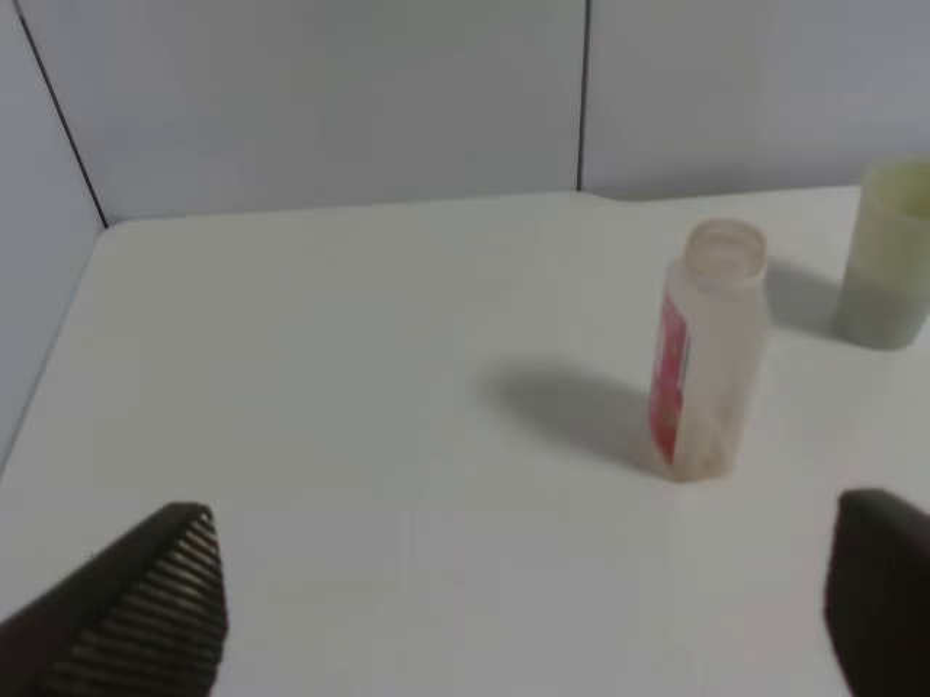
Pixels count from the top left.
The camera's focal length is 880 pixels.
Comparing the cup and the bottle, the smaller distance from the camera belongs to the bottle.
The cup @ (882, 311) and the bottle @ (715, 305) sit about 20.0 centimeters from each other.
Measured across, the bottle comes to 5.2 centimeters.
